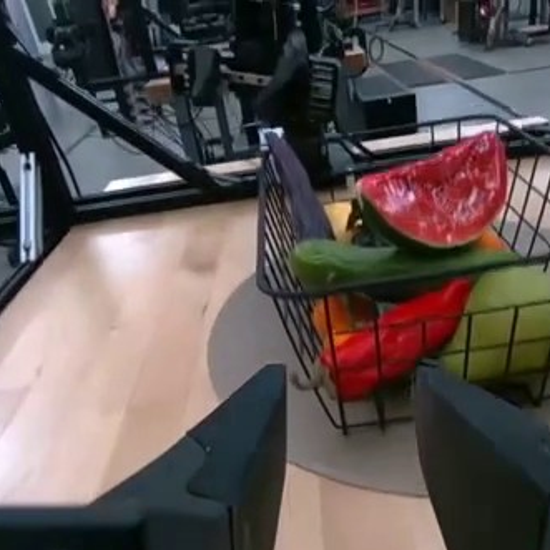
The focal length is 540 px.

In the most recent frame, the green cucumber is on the right.
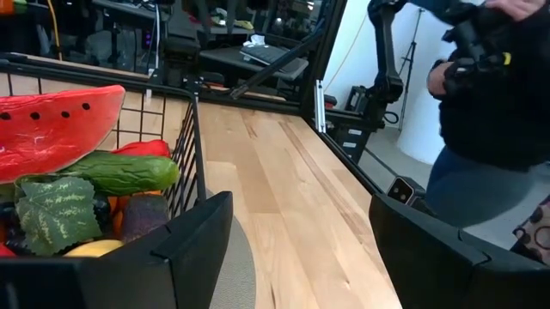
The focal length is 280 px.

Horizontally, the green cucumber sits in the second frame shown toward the left.
